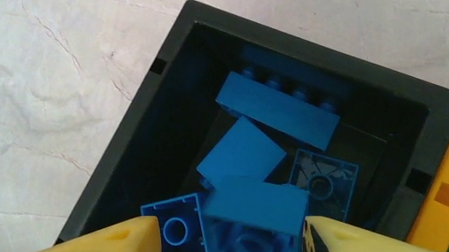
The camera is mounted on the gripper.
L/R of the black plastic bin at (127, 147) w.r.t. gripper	left
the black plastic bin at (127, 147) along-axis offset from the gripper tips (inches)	2
